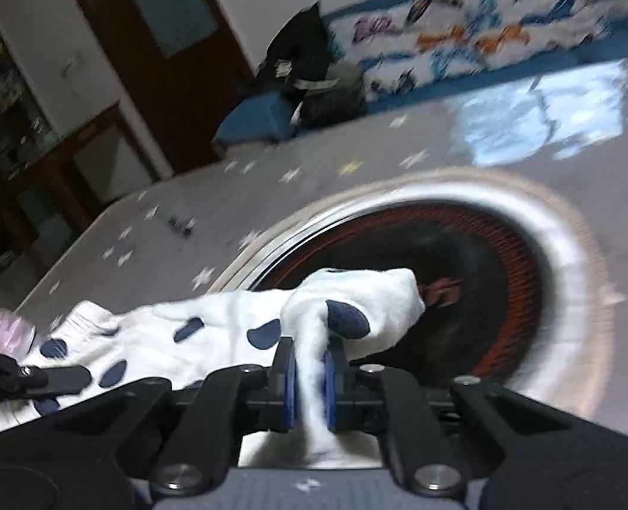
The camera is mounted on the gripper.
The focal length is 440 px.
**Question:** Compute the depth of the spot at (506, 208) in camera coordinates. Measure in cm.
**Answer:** approximately 30.8 cm

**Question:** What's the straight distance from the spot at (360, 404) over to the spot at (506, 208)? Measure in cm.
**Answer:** approximately 26.5 cm

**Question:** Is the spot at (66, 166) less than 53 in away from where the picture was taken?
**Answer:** no

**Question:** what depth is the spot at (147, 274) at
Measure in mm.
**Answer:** approximately 468 mm

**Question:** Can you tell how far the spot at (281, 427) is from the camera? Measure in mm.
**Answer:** approximately 93 mm

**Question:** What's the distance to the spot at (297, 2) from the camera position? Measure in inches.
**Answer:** approximately 74.5 in

